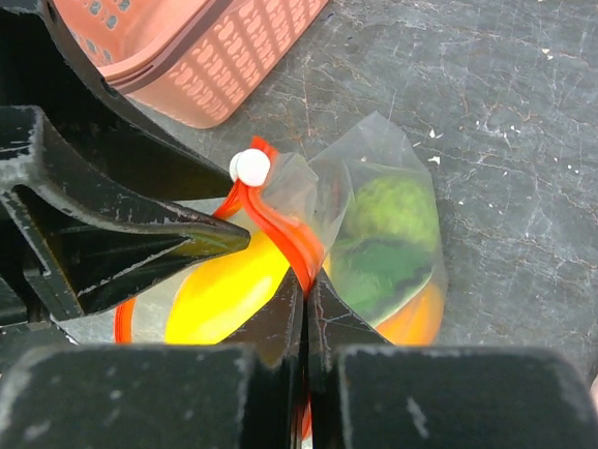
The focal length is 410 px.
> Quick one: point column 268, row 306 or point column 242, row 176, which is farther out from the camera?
point column 242, row 176
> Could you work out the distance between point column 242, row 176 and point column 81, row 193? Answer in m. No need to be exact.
0.07 m
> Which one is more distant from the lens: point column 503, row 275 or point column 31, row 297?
point column 503, row 275
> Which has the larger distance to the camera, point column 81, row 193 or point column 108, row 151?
point column 108, row 151
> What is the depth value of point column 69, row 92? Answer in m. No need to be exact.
0.14 m
